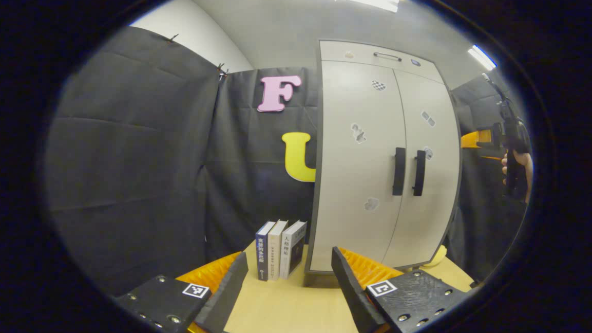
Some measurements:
distance from camera to the point at (x=348, y=149)? Use centimetres. Roughly is fine.
46 centimetres

distance from camera to the point at (x=175, y=237)? Use centimetres. Roughly is fine.
66 centimetres

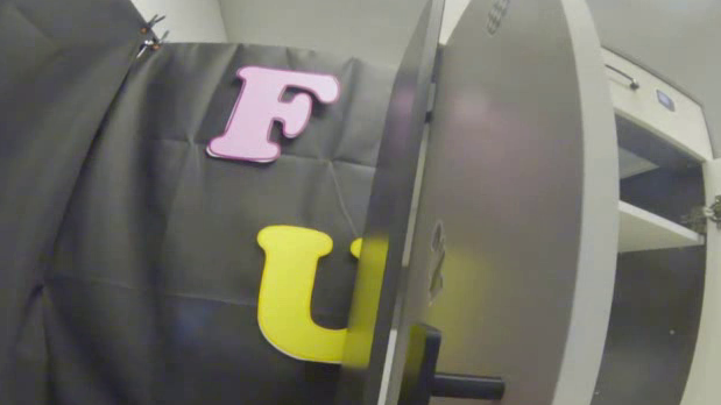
distance from camera to the point at (x=83, y=302)? Use centimetres. Roughly is fine.
65 centimetres

distance from camera to the point at (x=100, y=372)? Use centimetres. Roughly is fine.
60 centimetres

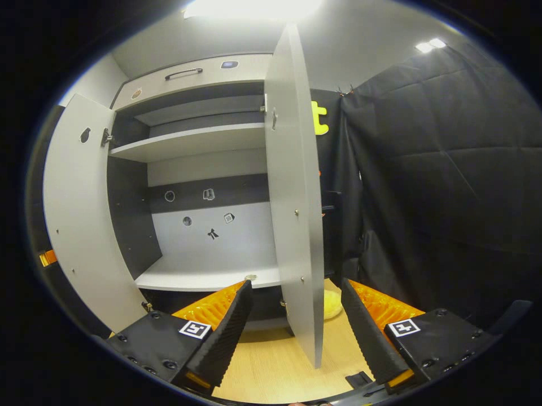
distance from camera to the point at (x=263, y=153)? Use centimetres. Roughly is fine.
69 centimetres

distance from camera to the point at (x=359, y=195)? Use centimetres. Roughly is fine.
102 centimetres

